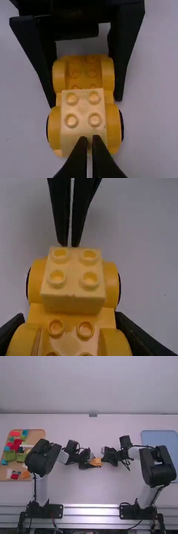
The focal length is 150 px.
(1) How far is the pale yellow four-stud block at pixel (72, 278) from the end of the gripper fingers, in inches? Answer in JSON.
Solution: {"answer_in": 1.4}
